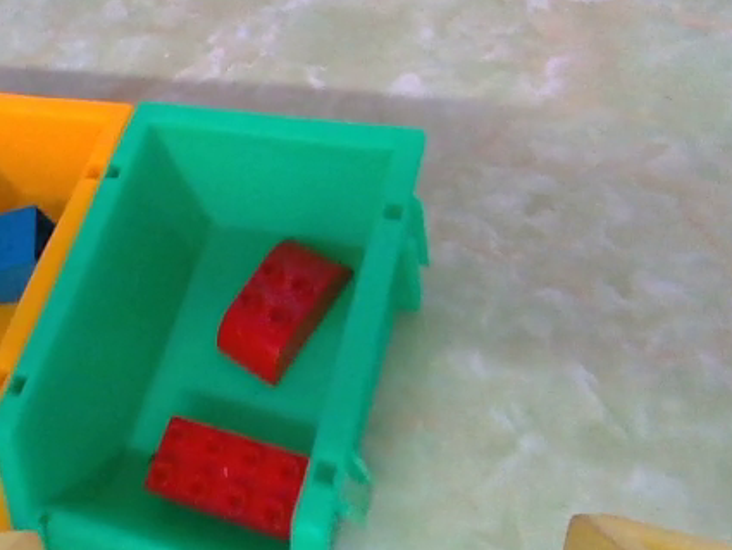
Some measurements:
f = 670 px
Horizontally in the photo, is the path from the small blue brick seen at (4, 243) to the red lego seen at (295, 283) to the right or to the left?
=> right
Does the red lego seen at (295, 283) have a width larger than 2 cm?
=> yes
